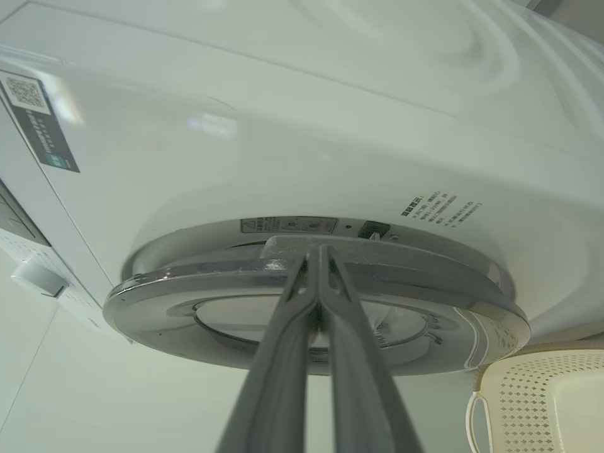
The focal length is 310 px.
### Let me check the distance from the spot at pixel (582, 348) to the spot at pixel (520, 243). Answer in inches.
10.4 in

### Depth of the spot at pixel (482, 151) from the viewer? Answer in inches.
6.9 in

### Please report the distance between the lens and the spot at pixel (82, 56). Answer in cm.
13.6 cm

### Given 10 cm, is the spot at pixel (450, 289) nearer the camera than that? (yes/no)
no

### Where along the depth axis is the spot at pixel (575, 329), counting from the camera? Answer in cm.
35.1 cm

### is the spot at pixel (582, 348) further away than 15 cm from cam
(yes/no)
yes

